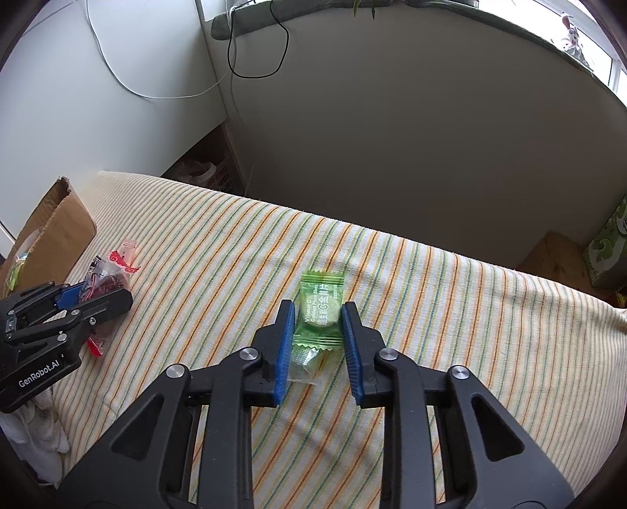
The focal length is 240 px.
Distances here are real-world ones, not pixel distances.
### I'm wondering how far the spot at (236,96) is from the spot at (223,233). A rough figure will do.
~53 cm

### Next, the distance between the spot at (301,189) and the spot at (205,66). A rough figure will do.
~46 cm

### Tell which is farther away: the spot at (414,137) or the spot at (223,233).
the spot at (414,137)

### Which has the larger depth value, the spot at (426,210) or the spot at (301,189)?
the spot at (301,189)

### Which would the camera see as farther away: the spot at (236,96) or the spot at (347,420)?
the spot at (236,96)

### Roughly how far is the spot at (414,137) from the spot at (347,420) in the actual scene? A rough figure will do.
~49 cm

